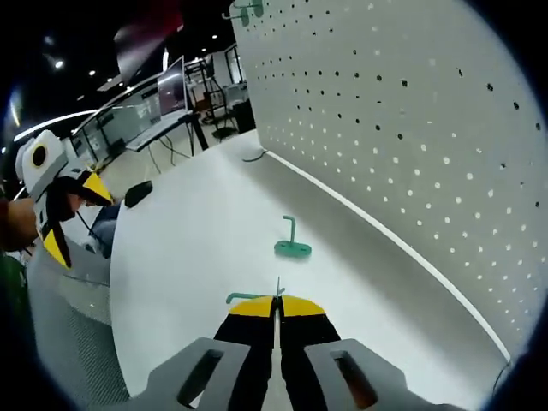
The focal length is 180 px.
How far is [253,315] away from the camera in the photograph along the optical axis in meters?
0.077

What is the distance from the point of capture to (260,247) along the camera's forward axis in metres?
0.225

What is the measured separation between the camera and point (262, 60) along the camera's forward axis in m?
0.221

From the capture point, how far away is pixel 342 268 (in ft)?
0.612

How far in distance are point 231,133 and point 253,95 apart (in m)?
3.003

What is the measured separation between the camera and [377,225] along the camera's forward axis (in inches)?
8.46

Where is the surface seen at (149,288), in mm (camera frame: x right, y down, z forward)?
(-185, 111, 197)

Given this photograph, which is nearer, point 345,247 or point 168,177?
point 345,247

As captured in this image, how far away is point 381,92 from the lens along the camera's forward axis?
4.58 inches

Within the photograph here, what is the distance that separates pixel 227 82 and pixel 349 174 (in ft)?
20.451

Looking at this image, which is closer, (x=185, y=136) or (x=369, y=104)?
(x=369, y=104)

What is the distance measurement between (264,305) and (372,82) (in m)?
0.196

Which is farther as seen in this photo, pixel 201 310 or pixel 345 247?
pixel 345 247

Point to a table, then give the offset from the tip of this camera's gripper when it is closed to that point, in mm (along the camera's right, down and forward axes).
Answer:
[187, 257], offset (-138, 9, 102)

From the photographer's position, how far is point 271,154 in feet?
1.303

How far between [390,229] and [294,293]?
14.1 cm

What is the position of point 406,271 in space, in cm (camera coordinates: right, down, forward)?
(15.0, 7.0, 16.2)

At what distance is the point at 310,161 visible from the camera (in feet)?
0.912
